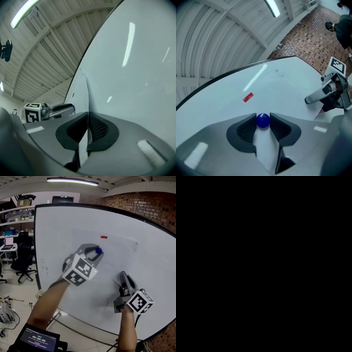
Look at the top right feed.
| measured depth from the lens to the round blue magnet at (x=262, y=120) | 9.0 centimetres. |
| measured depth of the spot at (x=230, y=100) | 10.8 centimetres. |
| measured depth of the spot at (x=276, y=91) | 14.5 centimetres. |
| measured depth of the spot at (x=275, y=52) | 120.5 centimetres. |
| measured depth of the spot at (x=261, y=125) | 8.8 centimetres. |
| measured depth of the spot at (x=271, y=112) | 10.8 centimetres. |
